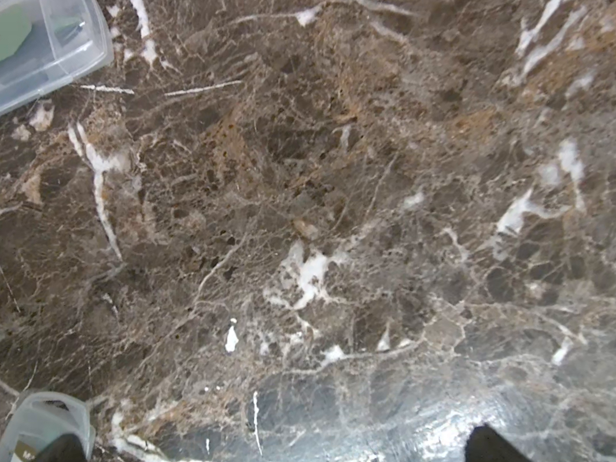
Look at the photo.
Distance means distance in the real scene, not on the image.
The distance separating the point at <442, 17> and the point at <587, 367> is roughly 5.9 inches.
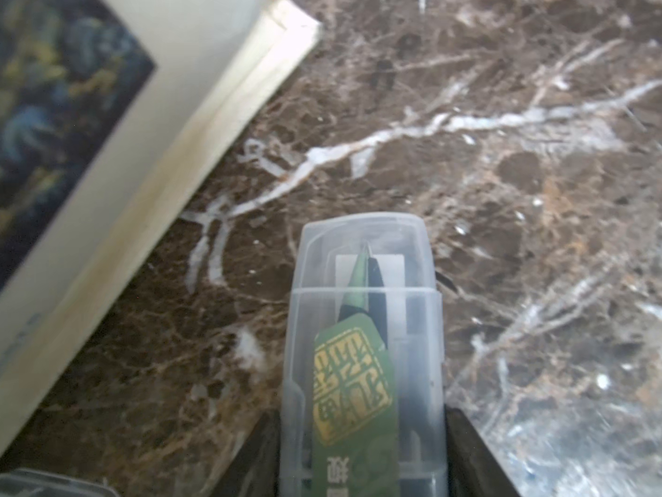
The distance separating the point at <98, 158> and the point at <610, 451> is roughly 6.1 inches.
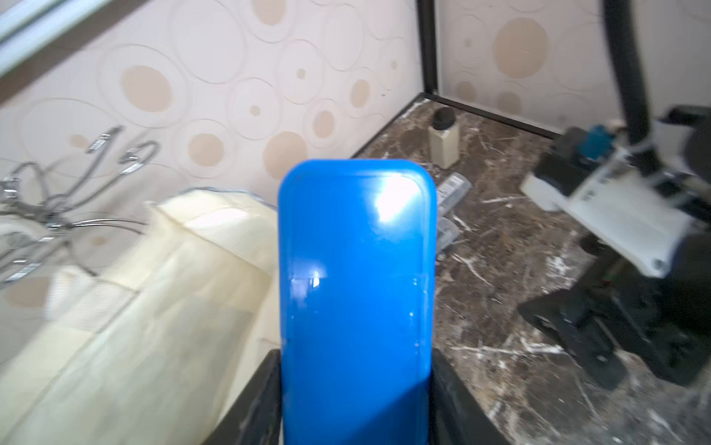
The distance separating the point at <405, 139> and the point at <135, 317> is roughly 21.9 inches.
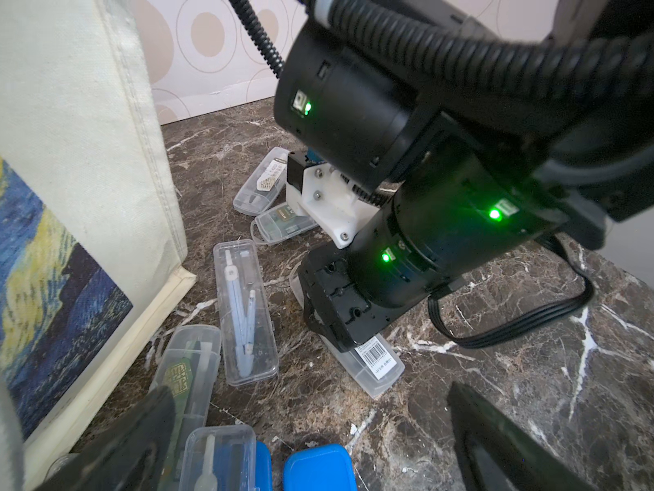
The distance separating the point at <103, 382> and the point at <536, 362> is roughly 15.6 inches.
